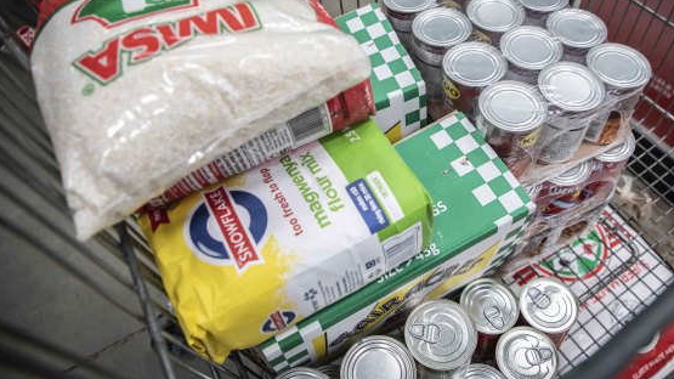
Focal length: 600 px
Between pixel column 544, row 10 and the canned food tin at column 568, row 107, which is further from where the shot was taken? pixel column 544, row 10
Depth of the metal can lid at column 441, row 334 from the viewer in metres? 0.584
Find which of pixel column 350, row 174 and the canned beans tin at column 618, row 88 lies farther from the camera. canned beans tin at column 618, row 88
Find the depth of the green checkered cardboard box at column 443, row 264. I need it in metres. 0.567
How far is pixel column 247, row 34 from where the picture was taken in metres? 0.465
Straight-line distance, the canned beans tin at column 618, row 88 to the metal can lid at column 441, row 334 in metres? 0.323
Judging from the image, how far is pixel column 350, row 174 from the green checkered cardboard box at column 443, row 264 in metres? 0.129
